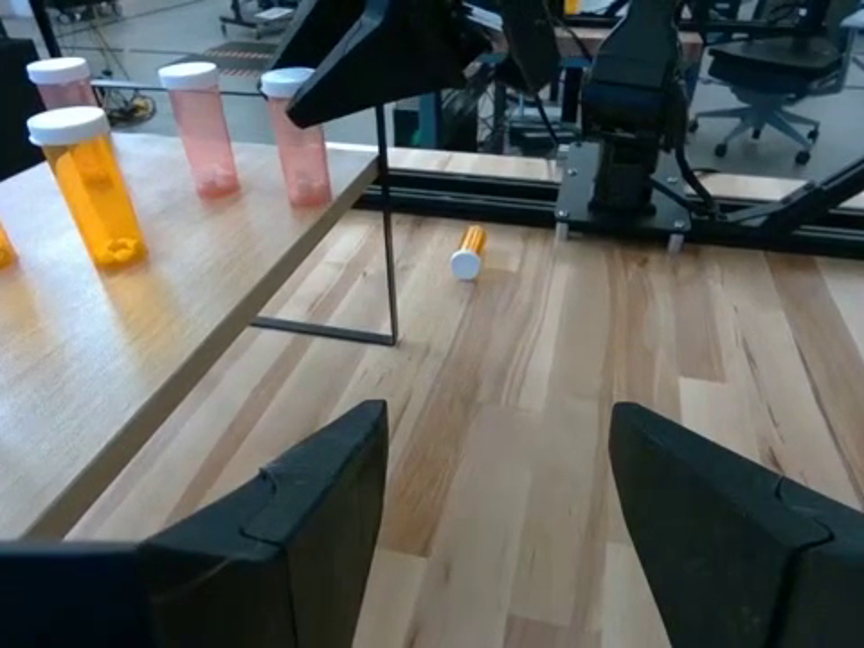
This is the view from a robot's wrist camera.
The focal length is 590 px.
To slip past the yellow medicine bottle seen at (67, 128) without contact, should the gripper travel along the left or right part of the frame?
right
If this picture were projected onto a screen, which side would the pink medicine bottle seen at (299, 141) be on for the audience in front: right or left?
left
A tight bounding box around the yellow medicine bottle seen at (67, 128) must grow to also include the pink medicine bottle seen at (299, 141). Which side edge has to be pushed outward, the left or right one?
right
